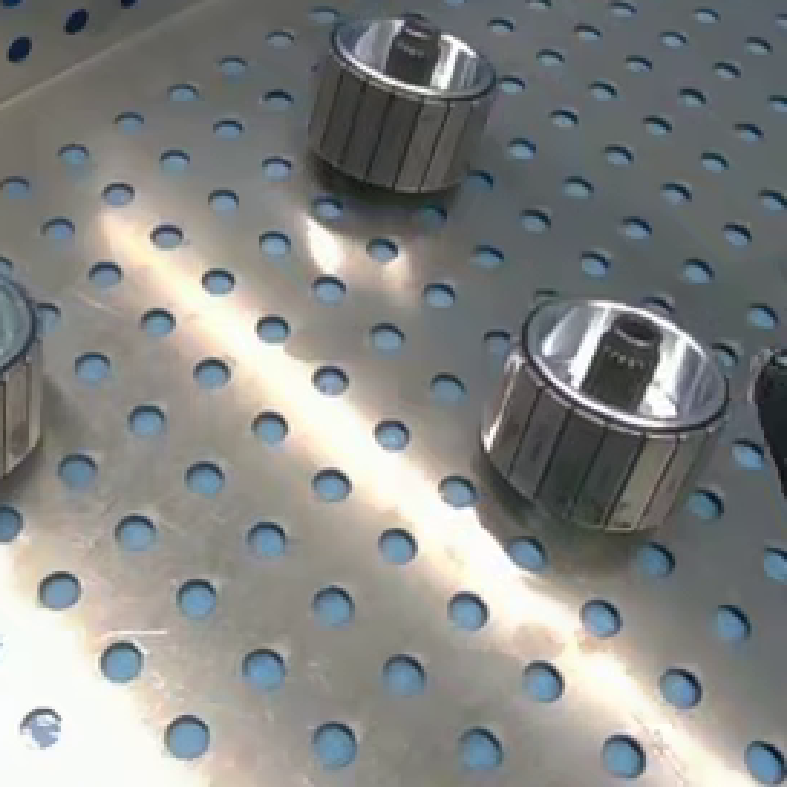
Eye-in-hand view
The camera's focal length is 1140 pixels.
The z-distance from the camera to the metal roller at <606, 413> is 0.19 m.
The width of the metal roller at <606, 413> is 0.04 m.
